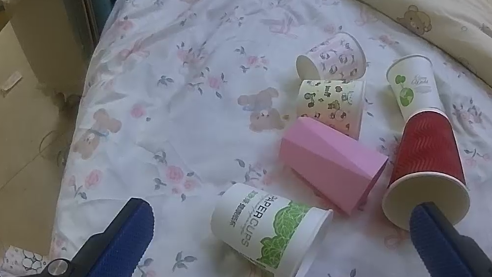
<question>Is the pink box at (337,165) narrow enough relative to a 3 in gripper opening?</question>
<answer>yes</answer>
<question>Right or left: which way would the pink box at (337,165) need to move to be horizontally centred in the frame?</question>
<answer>left</answer>
